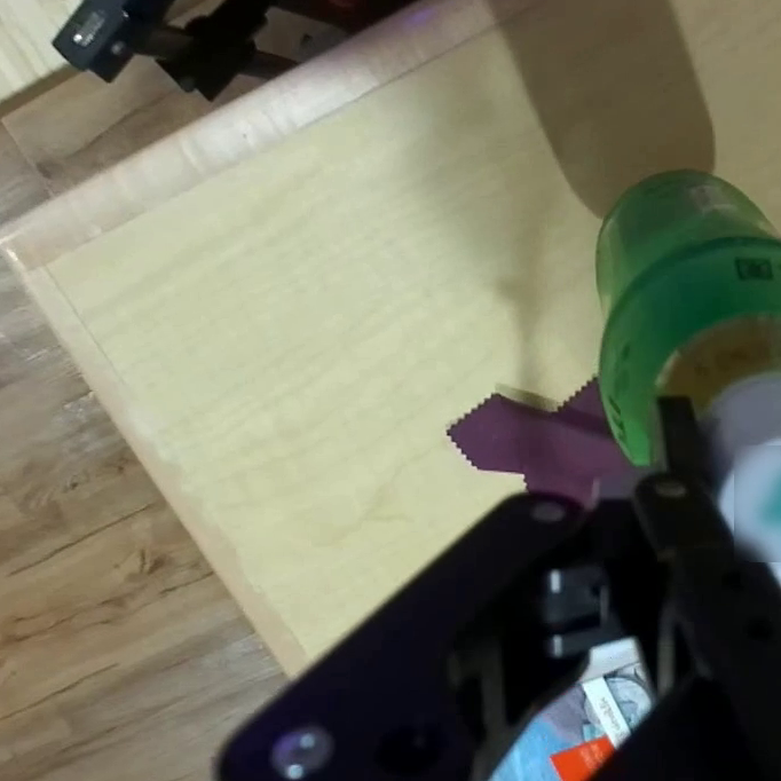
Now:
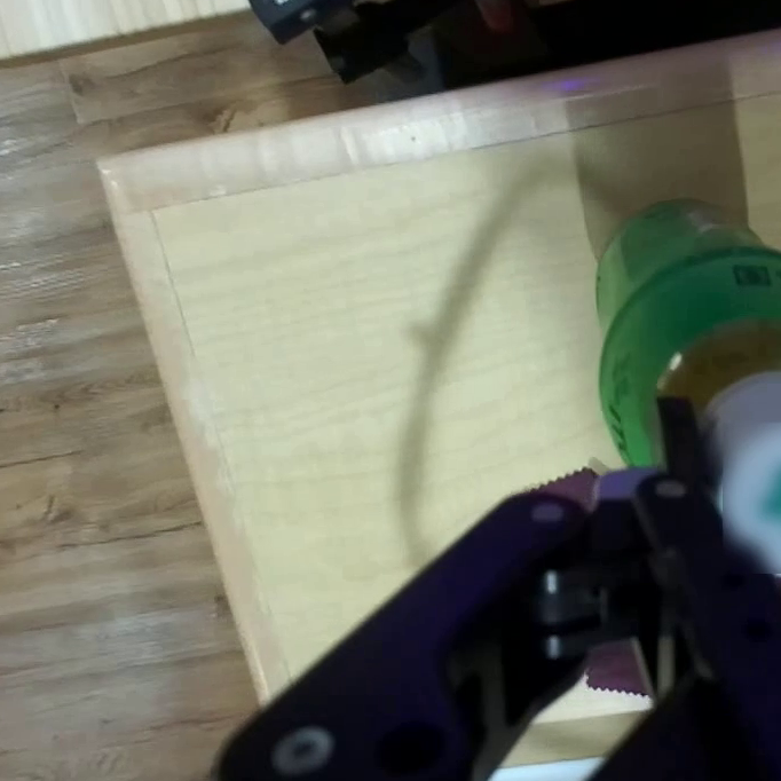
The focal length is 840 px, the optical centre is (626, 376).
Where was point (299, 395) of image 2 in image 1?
[224, 395]
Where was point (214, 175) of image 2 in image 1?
[87, 218]
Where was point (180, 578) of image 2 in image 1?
hidden
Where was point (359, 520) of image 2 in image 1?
[312, 492]
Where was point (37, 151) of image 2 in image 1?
hidden
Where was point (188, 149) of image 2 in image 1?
[58, 201]
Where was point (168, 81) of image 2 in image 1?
[124, 142]
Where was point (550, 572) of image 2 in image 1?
on the gripper
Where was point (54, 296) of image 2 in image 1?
hidden
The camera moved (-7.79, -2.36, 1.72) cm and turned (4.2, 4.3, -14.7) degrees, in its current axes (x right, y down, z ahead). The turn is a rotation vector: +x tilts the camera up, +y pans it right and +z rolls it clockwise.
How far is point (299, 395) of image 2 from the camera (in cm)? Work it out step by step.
In image 1: (224, 395)
Lens distortion: small
Without the rotation = (224, 395) rotated by (-4.2, -4.3, 14.7) degrees = (145, 343)
Shift in x = 145 − 299 = -154 px
Pixels from centre = 145 − 626 = -481 px
Depth = (focal length × move right − pixels from centre × move ahead) ÷ shift = (840 × (-7.79) − (-481) × 1.72) ÷ (-154) = (-6543.6 − (-827.32)) ÷ (-154) = -5716.28 ÷ (-154) = 37.1 cm
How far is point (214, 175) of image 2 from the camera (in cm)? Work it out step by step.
In image 1: (87, 218)
Lens distortion: small
Without the rotation = (87, 218) rotated by (-4.2, -4.3, 14.7) degrees = (58, 131)
Shift in x = 58 − 214 = -156 px
Pixels from centre = 58 − 626 = -568 px
Depth = (focal length × move right − pixels from centre × move ahead) ÷ shift = (840 × (-7.79) − (-568) × 1.72) ÷ (-156) = (-6543.6 − (-976.96)) ÷ (-156) = -5566.64 ÷ (-156) = 35.7 cm
